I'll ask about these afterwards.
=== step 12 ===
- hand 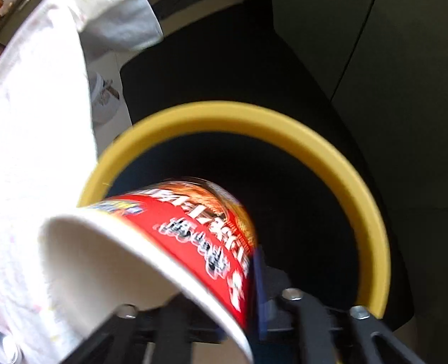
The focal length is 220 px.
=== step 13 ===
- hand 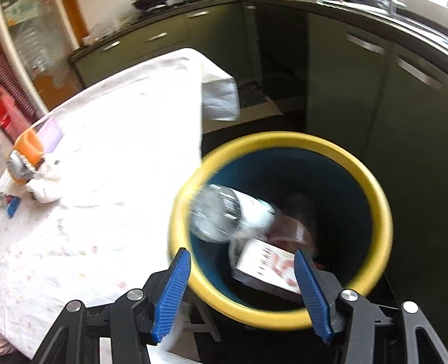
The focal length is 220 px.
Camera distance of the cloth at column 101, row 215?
In this image, the depth of the cloth at column 101, row 215 is roughly 0.201 m.
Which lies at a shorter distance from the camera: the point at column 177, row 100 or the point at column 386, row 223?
Measured from the camera, the closer of the point at column 177, row 100 and the point at column 386, row 223 is the point at column 386, row 223.
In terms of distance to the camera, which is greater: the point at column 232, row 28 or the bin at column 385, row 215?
Of the point at column 232, row 28 and the bin at column 385, row 215, the more remote from the camera is the point at column 232, row 28.
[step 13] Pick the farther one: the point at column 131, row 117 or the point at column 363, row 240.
Of the point at column 131, row 117 and the point at column 363, row 240, the one farther from the camera is the point at column 131, row 117.
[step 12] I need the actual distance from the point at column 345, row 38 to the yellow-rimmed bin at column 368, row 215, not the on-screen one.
The point at column 345, row 38 and the yellow-rimmed bin at column 368, row 215 sit about 0.512 m from each other.
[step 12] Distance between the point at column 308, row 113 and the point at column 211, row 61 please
The segment joining the point at column 308, row 113 and the point at column 211, row 61 has a length of 0.461 m.
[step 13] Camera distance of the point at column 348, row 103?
The point at column 348, row 103 appears at a camera distance of 0.602 m.
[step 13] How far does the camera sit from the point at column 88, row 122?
The depth of the point at column 88, row 122 is 0.352 m.
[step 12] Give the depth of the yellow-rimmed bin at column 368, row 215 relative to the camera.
Judging by eye, the yellow-rimmed bin at column 368, row 215 is 0.097 m from the camera.
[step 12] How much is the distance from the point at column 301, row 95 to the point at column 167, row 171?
The actual distance between the point at column 301, row 95 and the point at column 167, row 171 is close to 0.723 m.
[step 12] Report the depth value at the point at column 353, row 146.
The point at column 353, row 146 sits 0.662 m from the camera.
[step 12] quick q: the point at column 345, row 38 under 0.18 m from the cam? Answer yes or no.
No.
